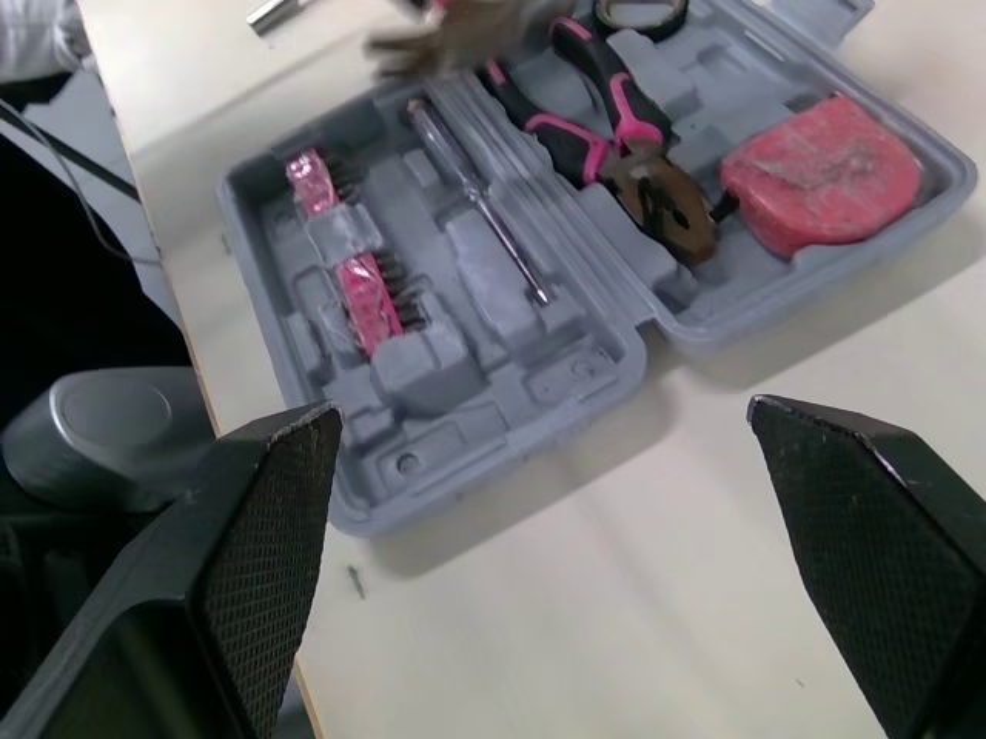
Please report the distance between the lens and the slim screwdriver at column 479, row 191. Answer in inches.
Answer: 9.9 inches
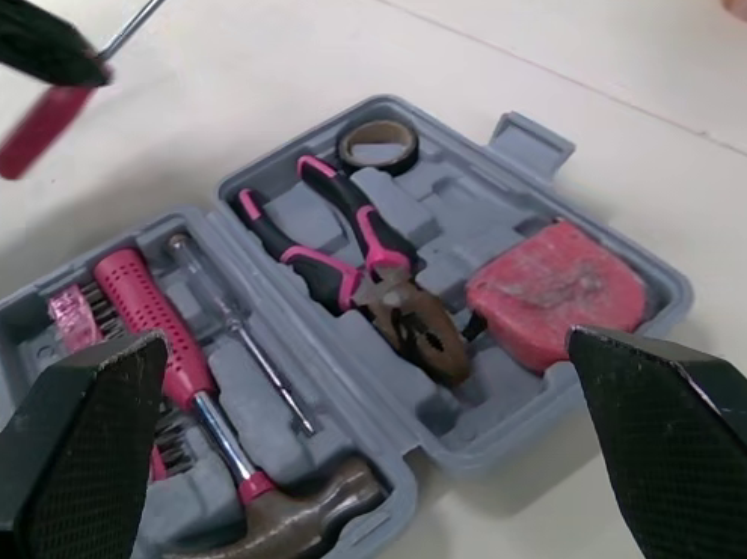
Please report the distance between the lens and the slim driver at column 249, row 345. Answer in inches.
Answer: 9.6 inches
